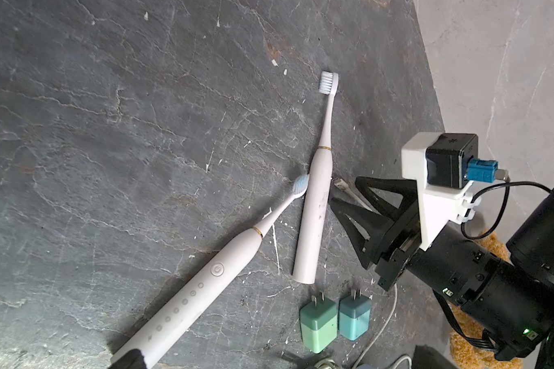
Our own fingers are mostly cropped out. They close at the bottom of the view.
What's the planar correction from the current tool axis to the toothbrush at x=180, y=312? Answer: 0.073 m left / 0.062 m down
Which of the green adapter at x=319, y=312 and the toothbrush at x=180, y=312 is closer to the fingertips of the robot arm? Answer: the toothbrush
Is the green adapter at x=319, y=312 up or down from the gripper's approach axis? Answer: down
